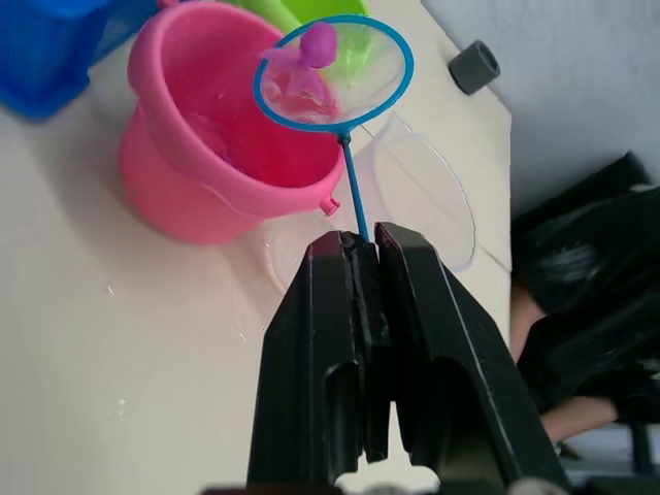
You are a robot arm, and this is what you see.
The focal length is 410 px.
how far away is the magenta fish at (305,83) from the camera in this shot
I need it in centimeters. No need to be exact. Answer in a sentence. The estimated depth of the magenta fish at (305,83) from the camera is 19 centimeters.
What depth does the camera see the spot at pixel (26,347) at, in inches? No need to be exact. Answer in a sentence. Measured from the camera, the spot at pixel (26,347) is 7 inches away.
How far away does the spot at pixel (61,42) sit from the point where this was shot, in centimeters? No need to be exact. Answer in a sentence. The distance between the lens and the spot at pixel (61,42) is 18 centimeters.
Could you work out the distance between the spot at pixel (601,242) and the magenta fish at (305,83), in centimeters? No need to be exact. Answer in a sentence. distance from the spot at pixel (601,242) to the magenta fish at (305,83) is roughly 85 centimeters
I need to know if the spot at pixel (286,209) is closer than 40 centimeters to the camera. yes
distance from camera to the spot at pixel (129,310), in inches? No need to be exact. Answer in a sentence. The spot at pixel (129,310) lies at roughly 8 inches from the camera.
